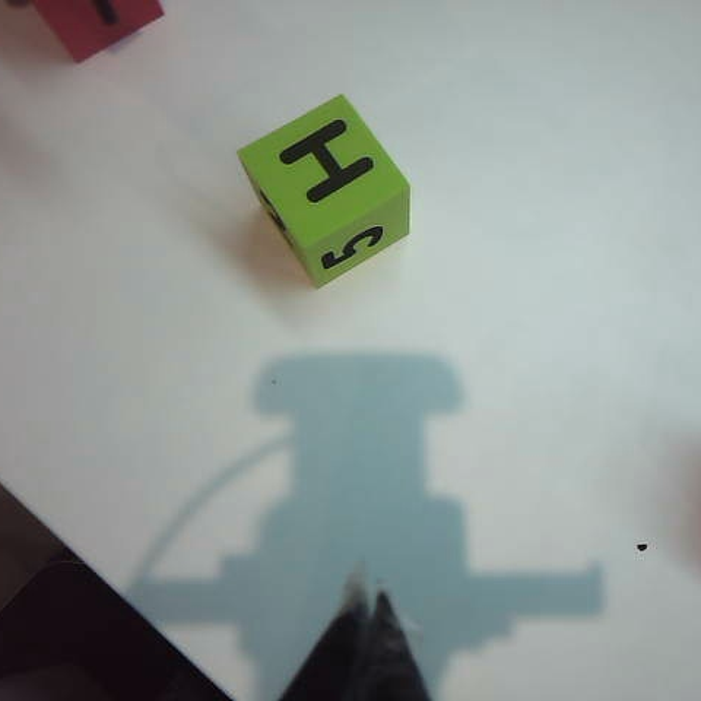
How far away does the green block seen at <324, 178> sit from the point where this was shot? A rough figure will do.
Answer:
0.27 metres
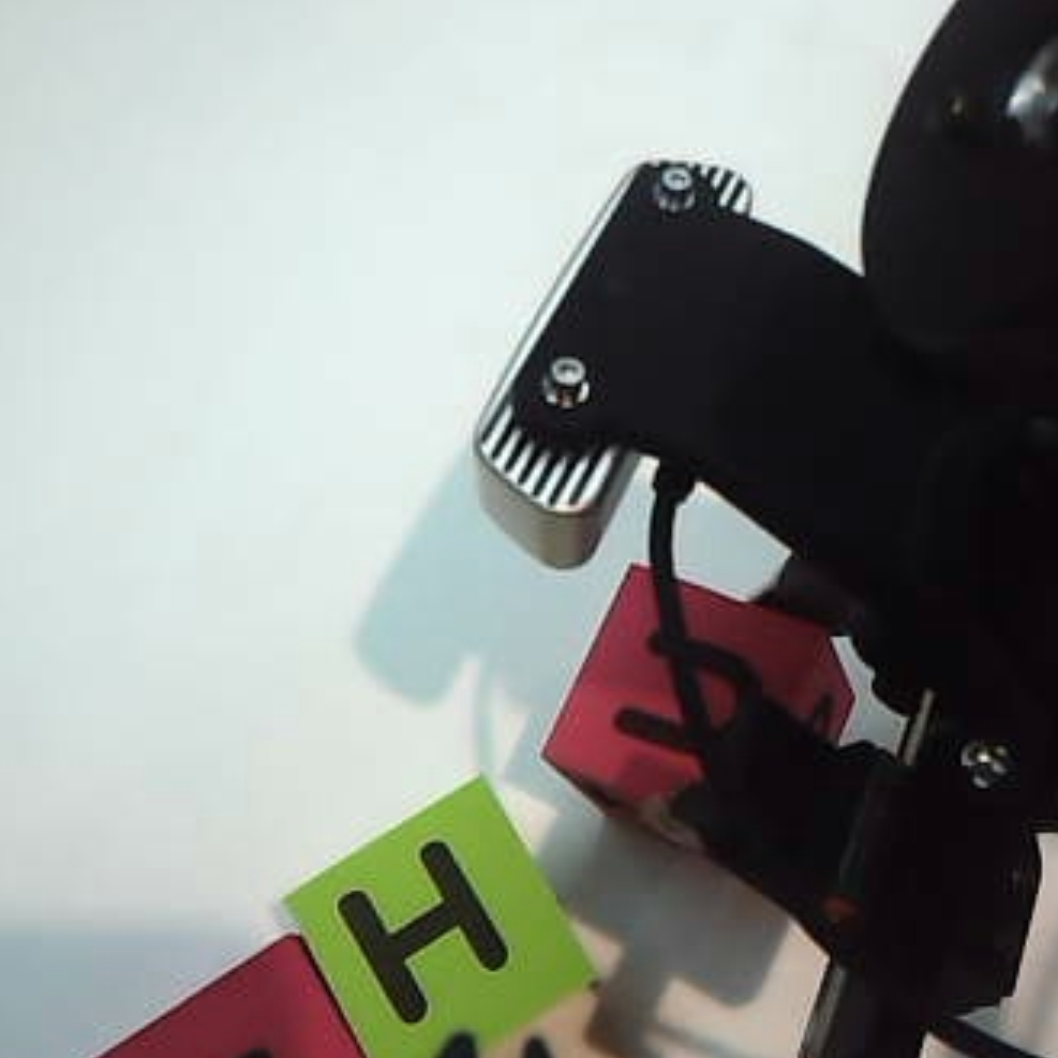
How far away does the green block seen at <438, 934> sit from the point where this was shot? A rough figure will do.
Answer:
0.32 metres
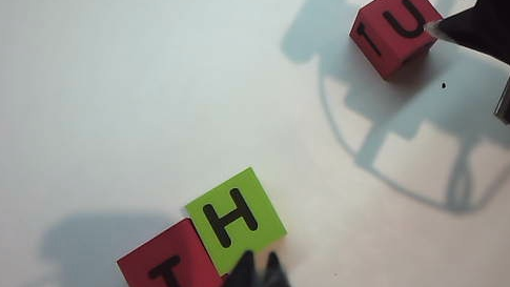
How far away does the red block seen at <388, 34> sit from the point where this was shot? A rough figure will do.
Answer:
0.37 metres
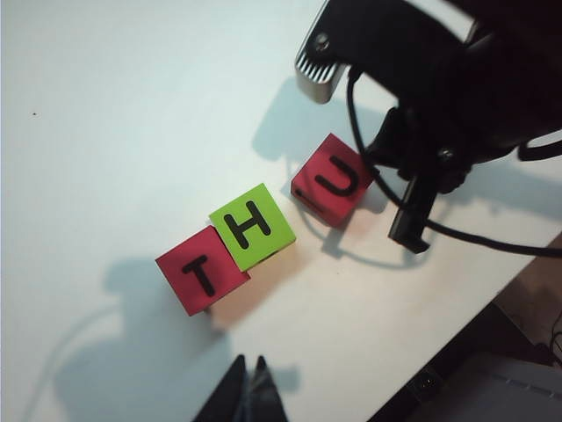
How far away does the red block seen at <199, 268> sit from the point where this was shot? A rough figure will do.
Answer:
0.31 metres
